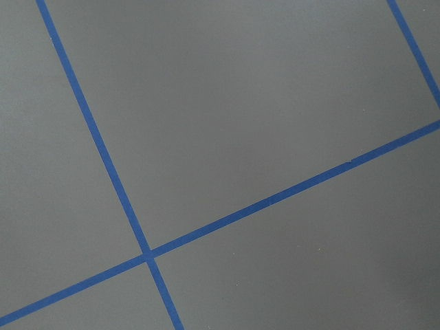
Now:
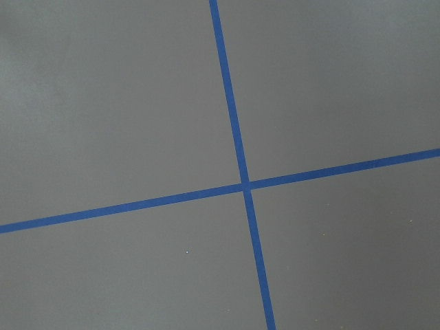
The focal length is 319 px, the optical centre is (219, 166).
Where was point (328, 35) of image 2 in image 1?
[194, 81]
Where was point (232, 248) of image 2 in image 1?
[150, 322]
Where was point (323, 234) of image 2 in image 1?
[237, 284]
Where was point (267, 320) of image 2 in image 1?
out of view
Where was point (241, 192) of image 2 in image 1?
[145, 263]
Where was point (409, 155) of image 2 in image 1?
[302, 183]
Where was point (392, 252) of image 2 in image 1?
[310, 285]
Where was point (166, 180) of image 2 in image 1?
[66, 270]
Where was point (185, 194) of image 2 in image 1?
[88, 280]
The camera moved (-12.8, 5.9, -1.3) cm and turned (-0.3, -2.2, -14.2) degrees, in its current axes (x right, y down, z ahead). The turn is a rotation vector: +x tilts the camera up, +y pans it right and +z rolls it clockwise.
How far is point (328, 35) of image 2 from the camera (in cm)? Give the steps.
Match in image 1: (194, 81)
Lens distortion: small
Without the rotation = (194, 81) rotated by (0.3, 2.2, 14.2) degrees = (228, 77)
Shift in x = 228 - 328 = -100 px
Pixels from centre = 228 - 219 = 9 px
Depth = (focal length * move right - pixels from centre * move ahead) / shift = (319 * (-12.8) - 9 * (-1.3)) / (-100) = (-4083.2 - (-11.7)) / (-100) = -4071.5 / (-100) = 40.7 cm
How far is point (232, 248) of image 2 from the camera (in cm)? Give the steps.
Match in image 1: (150, 322)
Lens distortion: small
Without the rotation = (150, 322) rotated by (0.3, 2.2, 14.2) degrees = (127, 299)
Shift in x = 127 - 232 = -105 px
Pixels from centre = 127 - 219 = -92 px
Depth = (focal length * move right - pixels from centre * move ahead) / shift = (319 * (-12.8) - (-92) * (-1.3)) / (-105) = (-4083.2 - 119.6) / (-105) = -4202.8 / (-105) = 40.0 cm
